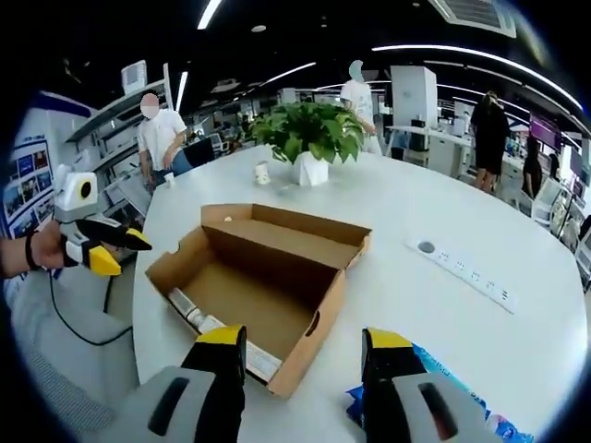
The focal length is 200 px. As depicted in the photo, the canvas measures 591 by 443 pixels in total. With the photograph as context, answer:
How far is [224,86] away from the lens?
4.112 meters

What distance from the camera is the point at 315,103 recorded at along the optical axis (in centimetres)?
48.5

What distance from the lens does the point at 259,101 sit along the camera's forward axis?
4.888m

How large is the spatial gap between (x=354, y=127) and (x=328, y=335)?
555mm

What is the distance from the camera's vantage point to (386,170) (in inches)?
29.72

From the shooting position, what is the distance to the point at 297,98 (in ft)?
16.416

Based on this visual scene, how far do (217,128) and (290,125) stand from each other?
561.7 centimetres

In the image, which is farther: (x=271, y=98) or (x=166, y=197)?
(x=271, y=98)

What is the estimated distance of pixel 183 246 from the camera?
31.9cm

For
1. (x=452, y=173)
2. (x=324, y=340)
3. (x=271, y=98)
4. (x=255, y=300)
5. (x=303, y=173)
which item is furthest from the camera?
(x=271, y=98)

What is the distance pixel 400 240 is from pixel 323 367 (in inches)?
11.87

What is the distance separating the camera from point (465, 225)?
39.5cm

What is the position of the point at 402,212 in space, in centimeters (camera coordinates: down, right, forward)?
(-6.4, 26.3, 47.0)

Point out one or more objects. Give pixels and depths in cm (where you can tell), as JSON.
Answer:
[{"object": "box", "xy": [268, 286], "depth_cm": 32.3}, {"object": "blue pack", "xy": [450, 376]}, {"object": "white power strip", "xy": [466, 272], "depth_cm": 27.9}]

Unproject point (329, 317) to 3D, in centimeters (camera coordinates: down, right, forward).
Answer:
(9.6, 3.1, 21.5)

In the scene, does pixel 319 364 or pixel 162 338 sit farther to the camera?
pixel 162 338

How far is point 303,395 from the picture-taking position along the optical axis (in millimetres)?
177

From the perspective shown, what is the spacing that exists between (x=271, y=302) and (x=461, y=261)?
15.04 inches
